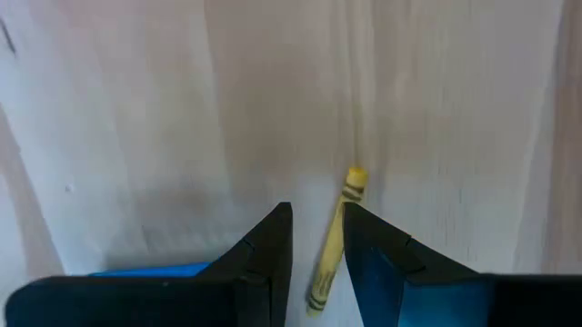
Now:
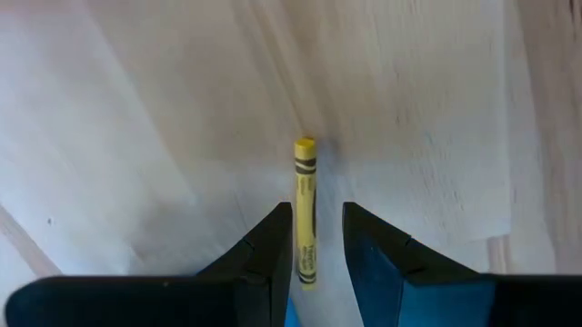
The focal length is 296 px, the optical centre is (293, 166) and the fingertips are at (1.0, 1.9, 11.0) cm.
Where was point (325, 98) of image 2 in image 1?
[384, 135]
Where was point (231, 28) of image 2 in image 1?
[324, 56]
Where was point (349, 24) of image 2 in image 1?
[424, 76]
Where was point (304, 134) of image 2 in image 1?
[356, 162]
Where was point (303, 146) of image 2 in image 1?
[356, 173]
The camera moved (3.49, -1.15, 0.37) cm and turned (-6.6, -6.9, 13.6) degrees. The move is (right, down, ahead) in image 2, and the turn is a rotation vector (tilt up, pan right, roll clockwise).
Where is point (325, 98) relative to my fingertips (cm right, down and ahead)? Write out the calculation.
Same point in image 1: (384, 135)
Lens distortion: small
Corrected for the turn = (384, 135) rotated by (6.6, 6.9, -13.6) degrees = (412, 71)
Disparity in x = 412 - 325 = 87 px
Pixels from centre = 412 - 293 = 119 px
Depth = (focal length * move right - pixels from centre * move ahead) / disparity = (296 * 3.49 - 119 * 0.37) / 87 = (1033.04 - 44.03) / 87 = 989.01 / 87 = 11.4 cm
Right of the camera = (x - centre x) * depth / focal length = (325 - 293) * 11.4 / 296 = 1.2 cm
Down from the camera = (y - centre y) * depth / focal length = (98 - 166) * 11.4 / 296 = -2.6 cm
Offset = (right, down, depth) - fingertips = (1.2, -2.6, 11.4) - (1.0, 1.9, 11.0) = (0.2, -4.5, 0.4) cm
Between the fingers? no
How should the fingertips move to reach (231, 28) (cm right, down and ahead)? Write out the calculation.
Same point in image 1: (324, 56)
Lens distortion: small
Corrected for the turn = (324, 56) rotated by (6.6, 6.9, -13.6) degrees = (330, 5)
Disparity in x = 330 - 231 = 99 px
Pixels from centre = 330 - 293 = 37 px
Depth = (focal length * move right - pixels from centre * move ahead) / disparity = (296 * 3.49 - 37 * 0.37) / 99 = (1033.04 - 13.69) / 99 = 1019.35 / 99 = 10.3 cm
Right of the camera = (x - centre x) * depth / focal length = (231 - 293) * 10.3 / 296 = -2.2 cm
Down from the camera = (y - centre y) * depth / focal length = (28 - 166) * 10.3 / 296 = -4.8 cm
Offset = (right, down, depth) - fingertips = (-2.2, -4.8, 10.3) - (1.0, 1.9, 11.0) = (-3.2, -6.7, -0.7) cm
Between the fingers? no
